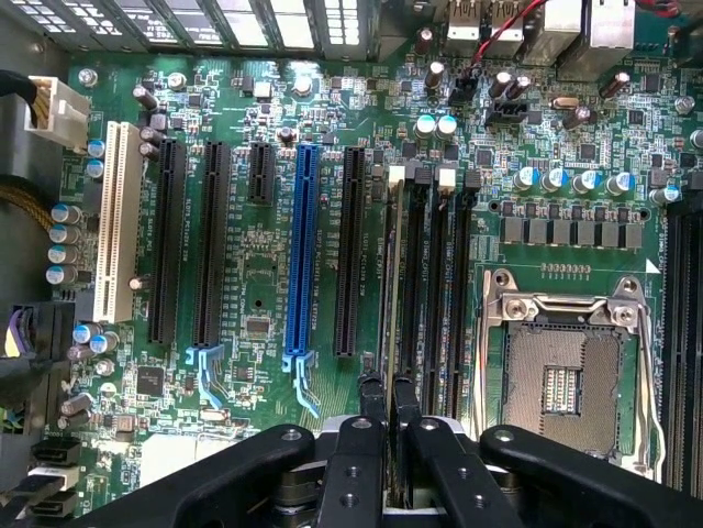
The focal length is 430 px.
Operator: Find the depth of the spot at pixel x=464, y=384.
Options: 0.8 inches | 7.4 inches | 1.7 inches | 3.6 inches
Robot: 7.4 inches
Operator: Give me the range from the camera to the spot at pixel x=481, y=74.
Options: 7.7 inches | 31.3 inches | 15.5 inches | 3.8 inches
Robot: 7.7 inches
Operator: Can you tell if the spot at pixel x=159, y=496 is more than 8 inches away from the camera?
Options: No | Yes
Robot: No
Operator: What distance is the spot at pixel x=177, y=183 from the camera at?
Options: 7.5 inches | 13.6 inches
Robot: 7.5 inches
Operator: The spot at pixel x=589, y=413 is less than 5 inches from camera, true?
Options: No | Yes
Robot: No
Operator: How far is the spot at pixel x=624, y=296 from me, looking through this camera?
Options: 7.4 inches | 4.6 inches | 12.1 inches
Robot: 7.4 inches
